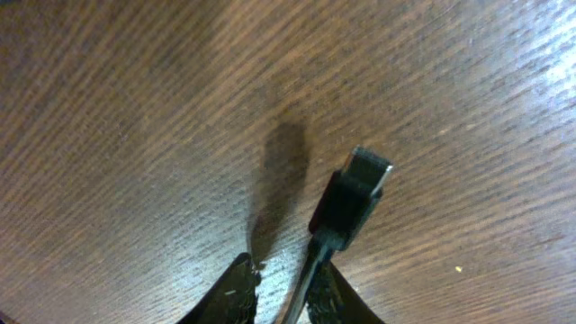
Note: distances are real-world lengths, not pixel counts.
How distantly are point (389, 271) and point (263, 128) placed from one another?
0.061 metres

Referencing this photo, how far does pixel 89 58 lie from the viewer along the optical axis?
81 mm

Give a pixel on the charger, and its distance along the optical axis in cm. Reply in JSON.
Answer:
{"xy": [351, 202], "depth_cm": 7.6}

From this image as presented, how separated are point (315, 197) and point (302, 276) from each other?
28 millimetres

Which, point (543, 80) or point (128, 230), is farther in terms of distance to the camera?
point (128, 230)

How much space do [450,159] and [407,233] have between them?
0.083 ft

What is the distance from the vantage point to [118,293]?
0.406 ft

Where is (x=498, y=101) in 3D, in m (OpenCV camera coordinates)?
(0.050, -0.014, 0.068)

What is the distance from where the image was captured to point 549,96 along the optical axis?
0.065 metres

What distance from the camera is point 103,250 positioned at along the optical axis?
0.114 meters

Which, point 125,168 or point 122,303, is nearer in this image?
point 125,168

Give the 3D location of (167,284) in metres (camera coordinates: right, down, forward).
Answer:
(-0.047, 0.049, 0.115)

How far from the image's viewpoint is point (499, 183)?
0.248 ft

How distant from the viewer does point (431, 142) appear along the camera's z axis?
0.244 feet

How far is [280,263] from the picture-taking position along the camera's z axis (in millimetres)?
100

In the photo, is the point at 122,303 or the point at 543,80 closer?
the point at 543,80

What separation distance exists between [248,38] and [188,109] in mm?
26

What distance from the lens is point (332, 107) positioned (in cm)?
7.5
